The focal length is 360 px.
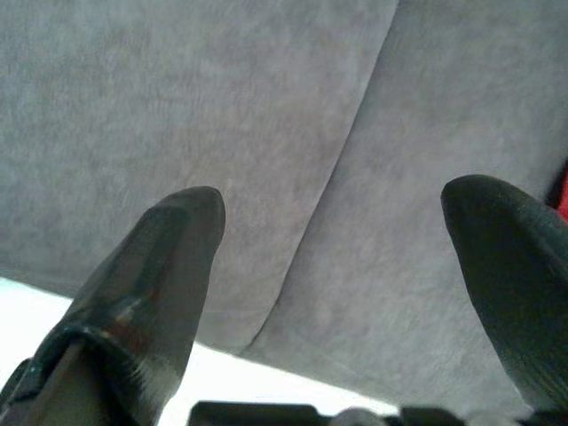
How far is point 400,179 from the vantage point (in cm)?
27.2

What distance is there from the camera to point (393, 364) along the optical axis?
28.8cm

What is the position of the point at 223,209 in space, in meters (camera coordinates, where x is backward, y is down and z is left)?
(-0.105, 0.001, 0.017)

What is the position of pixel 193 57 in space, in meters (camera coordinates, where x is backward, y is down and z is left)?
(-0.216, -0.089, 0.054)

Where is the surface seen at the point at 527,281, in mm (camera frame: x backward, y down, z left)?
(-68, 14, -47)

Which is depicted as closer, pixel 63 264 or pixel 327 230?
pixel 63 264

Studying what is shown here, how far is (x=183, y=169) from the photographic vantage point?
0.220 metres

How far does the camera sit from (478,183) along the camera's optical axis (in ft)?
0.291

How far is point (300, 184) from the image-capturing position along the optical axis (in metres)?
0.251

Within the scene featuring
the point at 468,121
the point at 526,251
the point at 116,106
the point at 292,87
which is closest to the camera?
the point at 526,251

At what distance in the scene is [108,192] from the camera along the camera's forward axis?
211 millimetres

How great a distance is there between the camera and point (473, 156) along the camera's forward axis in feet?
0.921

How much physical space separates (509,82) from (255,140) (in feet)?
0.732

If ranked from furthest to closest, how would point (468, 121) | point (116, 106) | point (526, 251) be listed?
point (468, 121), point (116, 106), point (526, 251)

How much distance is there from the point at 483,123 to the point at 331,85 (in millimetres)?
131

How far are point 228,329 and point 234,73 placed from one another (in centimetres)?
18.3

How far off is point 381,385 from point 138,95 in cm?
28.8

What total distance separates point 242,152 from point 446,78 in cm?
17.9

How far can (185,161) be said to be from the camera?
0.220 meters

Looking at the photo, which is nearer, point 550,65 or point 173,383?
point 173,383

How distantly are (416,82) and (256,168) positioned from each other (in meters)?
0.150

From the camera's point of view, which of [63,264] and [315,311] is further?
[315,311]

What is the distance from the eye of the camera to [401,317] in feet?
0.907
